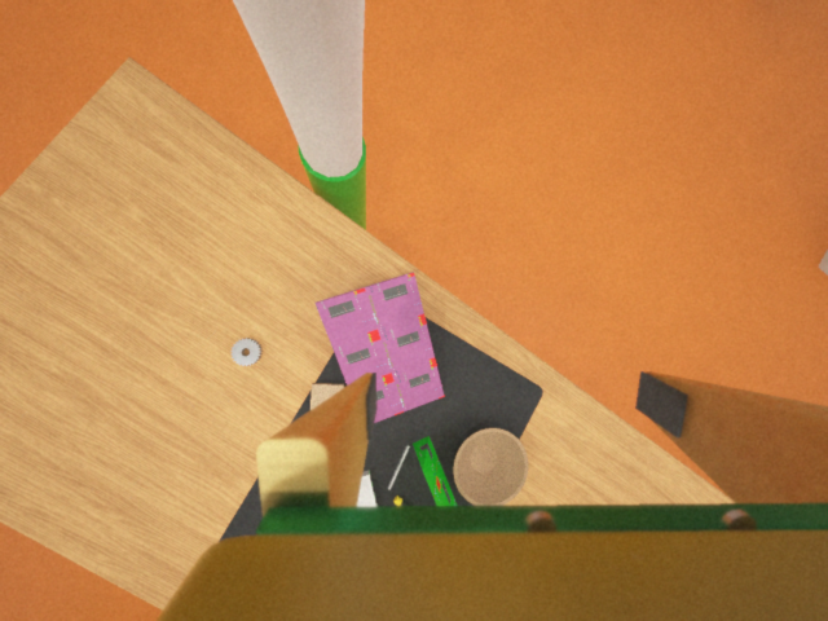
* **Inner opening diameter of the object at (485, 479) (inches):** 4
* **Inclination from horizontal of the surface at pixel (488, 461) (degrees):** 1
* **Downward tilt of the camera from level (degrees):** 81
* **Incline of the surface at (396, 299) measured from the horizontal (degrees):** 23
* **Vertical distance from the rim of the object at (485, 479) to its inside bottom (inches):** 1
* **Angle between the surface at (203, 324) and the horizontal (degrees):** 0
